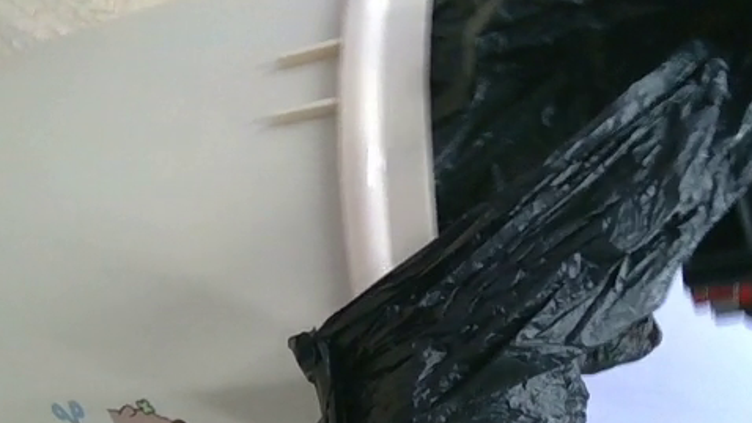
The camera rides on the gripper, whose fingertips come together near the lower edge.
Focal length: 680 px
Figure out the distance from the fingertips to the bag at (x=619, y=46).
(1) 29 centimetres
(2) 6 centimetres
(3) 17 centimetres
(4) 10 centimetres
4
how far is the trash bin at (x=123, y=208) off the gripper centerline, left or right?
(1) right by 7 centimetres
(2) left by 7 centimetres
2
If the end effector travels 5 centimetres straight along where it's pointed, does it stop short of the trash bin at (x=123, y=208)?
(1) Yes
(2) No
1
